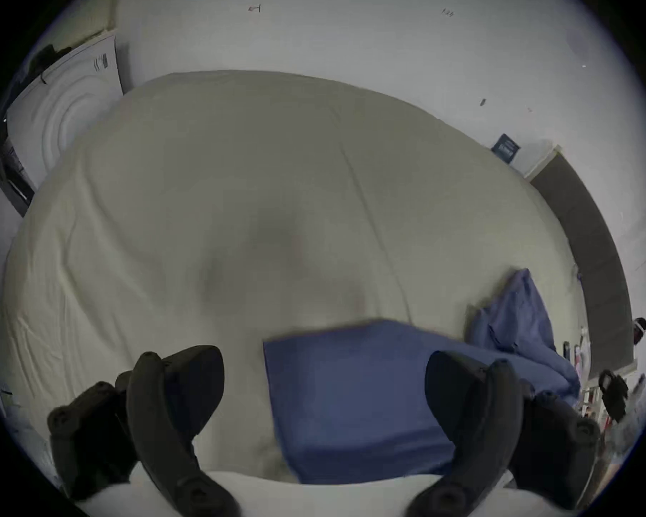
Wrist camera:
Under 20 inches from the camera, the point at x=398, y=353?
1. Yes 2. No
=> 1. Yes
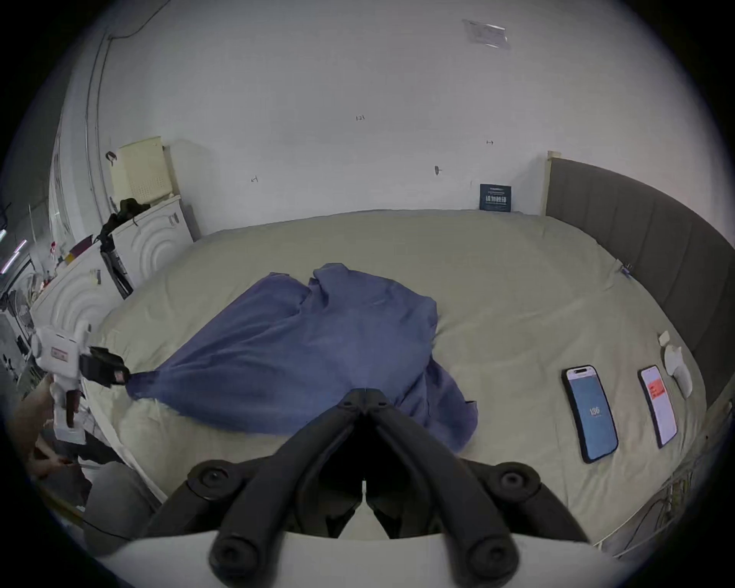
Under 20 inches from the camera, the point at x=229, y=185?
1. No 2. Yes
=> 1. No
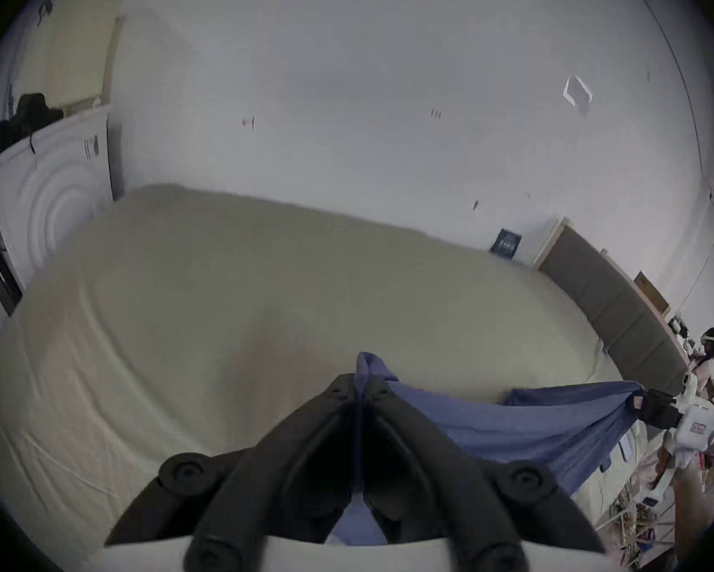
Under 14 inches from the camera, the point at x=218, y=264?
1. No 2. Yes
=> 1. No
